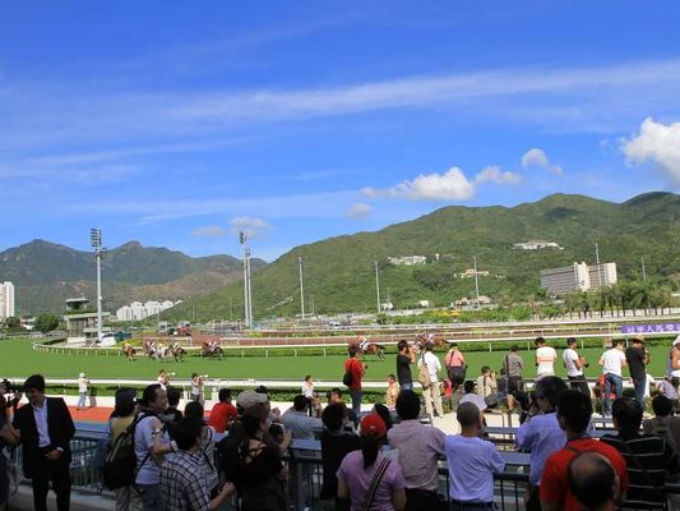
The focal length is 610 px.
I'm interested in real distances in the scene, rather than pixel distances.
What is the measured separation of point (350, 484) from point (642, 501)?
70.3 inches

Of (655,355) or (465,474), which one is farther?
(655,355)

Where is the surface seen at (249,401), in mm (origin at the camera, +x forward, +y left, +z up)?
(4569, 680, -1100)

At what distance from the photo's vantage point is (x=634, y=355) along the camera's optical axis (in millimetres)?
11057

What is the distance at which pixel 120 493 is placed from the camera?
5.62 meters

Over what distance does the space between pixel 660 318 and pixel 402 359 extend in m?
39.3

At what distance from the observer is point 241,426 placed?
461 centimetres

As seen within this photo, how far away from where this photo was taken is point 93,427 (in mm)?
8208

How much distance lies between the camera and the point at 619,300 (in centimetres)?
6546

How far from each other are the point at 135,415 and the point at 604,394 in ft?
30.9

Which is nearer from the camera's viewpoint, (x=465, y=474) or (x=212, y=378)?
(x=465, y=474)

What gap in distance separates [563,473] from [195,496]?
2.34 meters

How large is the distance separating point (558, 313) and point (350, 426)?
69.9 m

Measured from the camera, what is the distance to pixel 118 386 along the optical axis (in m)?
22.6

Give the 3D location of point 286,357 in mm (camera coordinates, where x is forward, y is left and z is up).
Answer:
(33690, 2970, -5639)

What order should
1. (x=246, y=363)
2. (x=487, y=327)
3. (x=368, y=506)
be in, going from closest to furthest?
1. (x=368, y=506)
2. (x=246, y=363)
3. (x=487, y=327)

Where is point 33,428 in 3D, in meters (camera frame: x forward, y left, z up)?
(6.16, 3.08, -1.74)

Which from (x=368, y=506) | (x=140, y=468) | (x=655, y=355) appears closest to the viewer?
(x=368, y=506)

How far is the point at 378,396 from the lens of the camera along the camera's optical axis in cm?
1692

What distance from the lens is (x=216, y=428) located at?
6.87 metres

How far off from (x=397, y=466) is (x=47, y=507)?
5176mm

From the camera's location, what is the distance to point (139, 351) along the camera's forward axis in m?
42.8

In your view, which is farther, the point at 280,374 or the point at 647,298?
the point at 647,298
